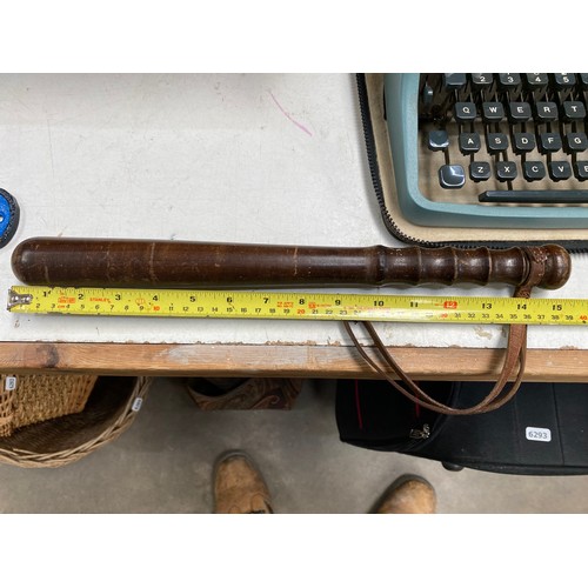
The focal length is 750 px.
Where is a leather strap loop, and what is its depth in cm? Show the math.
Position in the image: (506, 372)
Opposite edges: (393, 386), (525, 329)
Apparent size = sqrt((525 - 393)**2 + (386 - 329)**2) = 144 px
Physical size ~ 10.1 cm
Depth = focal length * physical size / apparent size = 750 * 10.1 / 144 = 52.6 cm
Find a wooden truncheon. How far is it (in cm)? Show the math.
Position in the image: (275, 266)
Opposite edges: (12, 261), (567, 266)
Apparent size = sqrt((567 - 12)**2 + (266 - 261)**2) = 555 px
Physical size ~ 38.7 cm
Depth = focal length * physical size / apparent size = 750 * 38.7 / 555 = 52.3 cm
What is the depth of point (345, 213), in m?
0.569
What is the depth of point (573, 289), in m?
0.554
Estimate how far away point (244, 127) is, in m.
0.588
